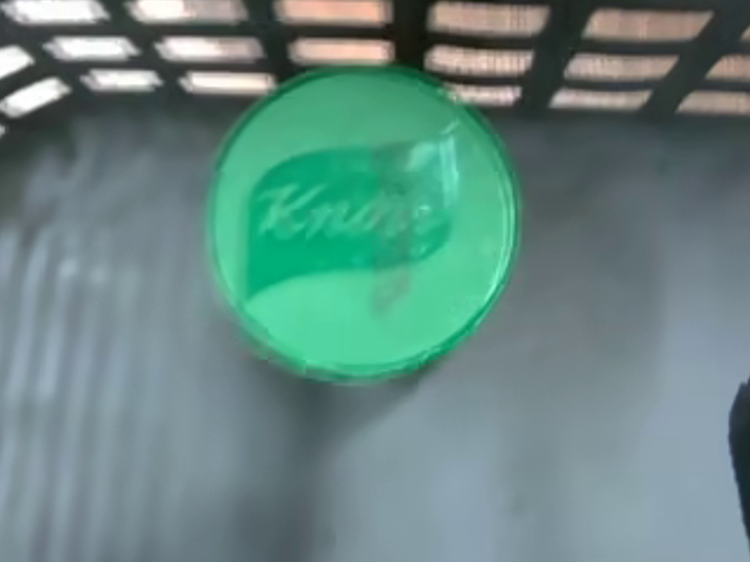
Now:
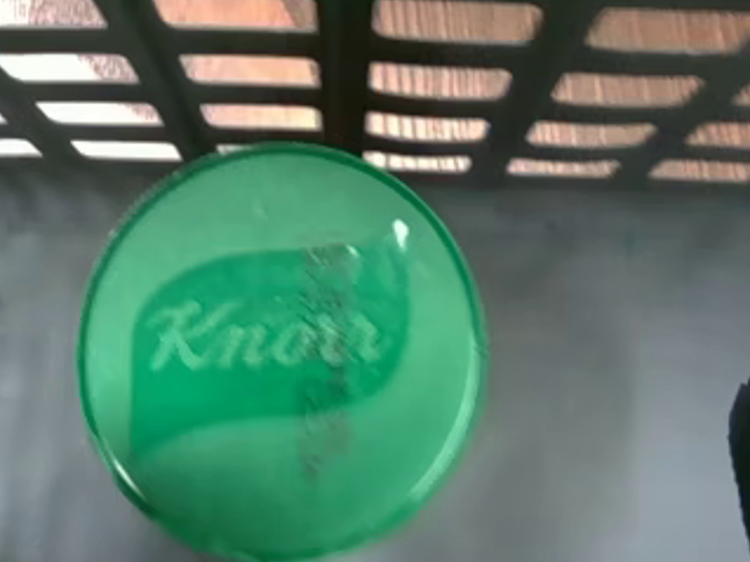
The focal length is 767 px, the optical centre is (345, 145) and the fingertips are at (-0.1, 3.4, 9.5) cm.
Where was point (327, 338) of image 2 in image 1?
[393, 213]
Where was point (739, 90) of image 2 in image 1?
[748, 25]
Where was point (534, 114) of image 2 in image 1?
[572, 47]
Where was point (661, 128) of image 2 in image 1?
[683, 60]
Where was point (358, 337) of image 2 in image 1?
[417, 214]
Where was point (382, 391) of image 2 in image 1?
[434, 254]
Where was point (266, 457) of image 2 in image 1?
[347, 298]
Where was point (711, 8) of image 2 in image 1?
out of view
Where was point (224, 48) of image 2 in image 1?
out of view
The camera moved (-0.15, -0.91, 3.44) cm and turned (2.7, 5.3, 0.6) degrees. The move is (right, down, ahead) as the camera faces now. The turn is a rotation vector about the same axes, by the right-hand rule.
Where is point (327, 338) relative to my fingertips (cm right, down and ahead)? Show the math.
Match in image 1: (393, 213)
Lens distortion: small
Without the rotation = (393, 213) rotated by (-2.7, -5.3, -0.6) degrees = (323, 249)
Parallax in y = 249 - 338 = -89 px
Pixels from centre = 249 - 145 = 104 px
Depth = (focal length × move down - pixels from centre × move ahead) / parallax = (767 × (-0.91) - 104 × 3.44) / (-89) = (-697.97 - 357.76) / (-89) = -1055.73 / (-89) = 11.9 cm
Right of the camera = (x - centre x) × depth / focal length = (327 - 345) × 11.9 / 767 = -0.3 cm
Down from the camera = (y - centre y) × depth / focal length = (338 - 145) × 11.9 / 767 = 3.0 cm
From the fingertips = (right, down, depth) - fingertips = (-0.3, 3.0, 11.9) - (-0.1, 3.4, 9.5) = (-0.2, -0.4, 2.4) cm
Between the fingers? no
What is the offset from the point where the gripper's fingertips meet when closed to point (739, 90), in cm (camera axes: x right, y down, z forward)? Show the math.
Match in image 1: (748, 25)
Lens distortion: small
Without the rotation = (748, 25) rotated by (-2.7, -5.3, -0.6) degrees = (658, 62)
Parallax in x = 658 - 739 = -81 px
Pixels from centre = 658 - 345 = 313 px
Depth = (focal length × move right - pixels from centre × move ahead) / parallax = (767 × (-0.15) - 313 × 3.44) / (-81) = (-115.05 - 1076.72) / (-81) = -1191.77 / (-81) = 14.7 cm
Right of the camera = (x - centre x) × depth / focal length = (739 - 345) × 14.7 / 767 = 7.6 cm
Down from the camera = (y - centre y) × depth / focal length = (90 - 145) × 14.7 / 767 = -1.1 cm
From the fingertips = (right, down, depth) - fingertips = (7.6, -1.1, 14.7) - (-0.1, 3.4, 9.5) = (7.7, -4.5, 5.2) cm
Between the fingers? no
